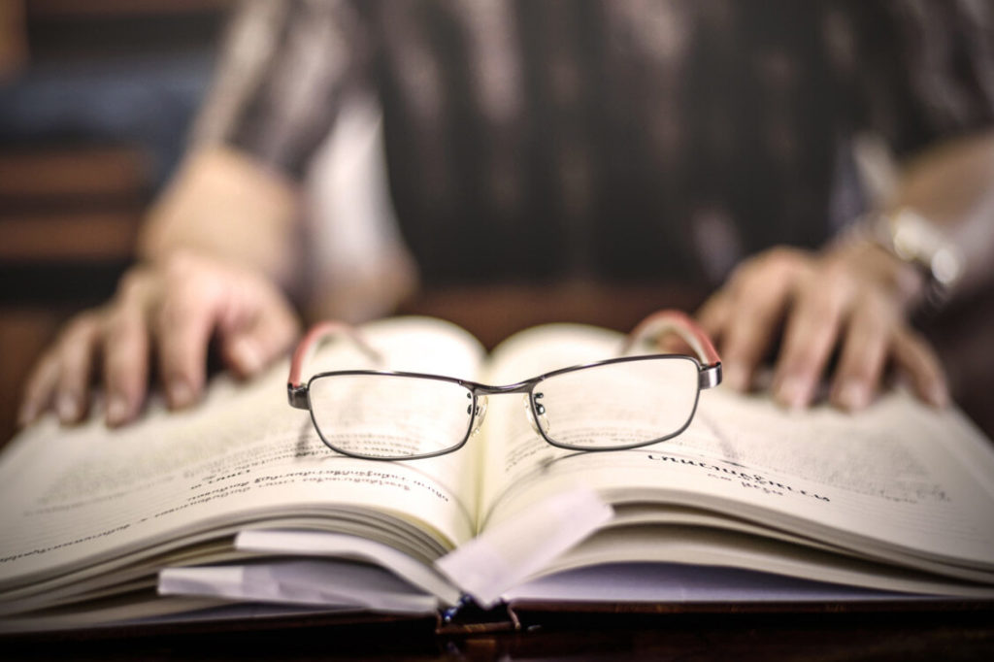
The maximum extent of the eyeglass lens at pixel (616, 403) is roughly 4.8 centimetres.
Judging by eye, the wristwatch is 33.1 centimetres from the camera.
The depth of the eyeglass lens at pixel (616, 403) is 24.2 centimetres.
The true length of the eyeglasses, not its pixel size, is 12.9 centimetres.
The 3D distance between the eyeglasses at pixel (549, 400) and the eyeglass lens at pixel (616, 403) comes to 2.0 centimetres.
